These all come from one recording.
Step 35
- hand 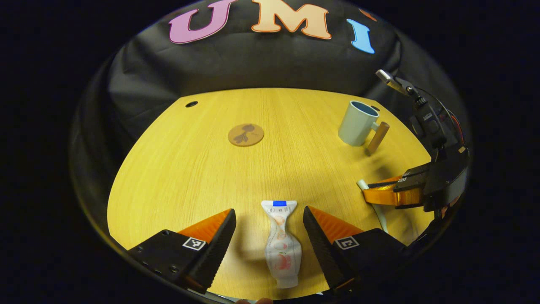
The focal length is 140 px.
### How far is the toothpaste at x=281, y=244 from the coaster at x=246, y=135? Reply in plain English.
About 0.236 m apart.

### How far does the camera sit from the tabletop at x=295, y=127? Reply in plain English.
That's 0.309 m.

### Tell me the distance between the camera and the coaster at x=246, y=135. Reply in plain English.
Around 0.280 m.

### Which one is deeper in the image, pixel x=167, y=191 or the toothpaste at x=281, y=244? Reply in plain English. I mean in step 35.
I think pixel x=167, y=191.

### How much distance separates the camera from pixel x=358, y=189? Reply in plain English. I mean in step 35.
About 0.190 m.

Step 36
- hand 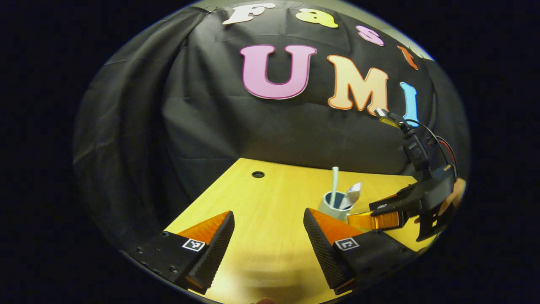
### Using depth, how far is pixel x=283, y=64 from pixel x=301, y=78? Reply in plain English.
I get 0.100 m.

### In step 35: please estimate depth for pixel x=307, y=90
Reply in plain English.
Approximately 0.528 m.

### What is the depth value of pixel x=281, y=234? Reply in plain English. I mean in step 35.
Depth: 0.132 m.

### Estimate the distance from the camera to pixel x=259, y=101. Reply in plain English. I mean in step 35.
Around 0.416 m.

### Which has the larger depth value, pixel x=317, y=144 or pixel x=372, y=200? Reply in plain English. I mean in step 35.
Pixel x=317, y=144 is further.

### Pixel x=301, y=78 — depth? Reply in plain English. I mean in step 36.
About 0.451 m.

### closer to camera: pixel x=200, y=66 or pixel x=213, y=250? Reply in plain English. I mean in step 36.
Pixel x=213, y=250 is nearer.

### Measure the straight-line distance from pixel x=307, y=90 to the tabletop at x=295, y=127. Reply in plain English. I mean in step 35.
approx 0.352 m

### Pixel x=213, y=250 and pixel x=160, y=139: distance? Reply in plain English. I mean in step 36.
It's about 0.684 m.

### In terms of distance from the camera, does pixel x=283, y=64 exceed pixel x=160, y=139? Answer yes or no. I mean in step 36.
No

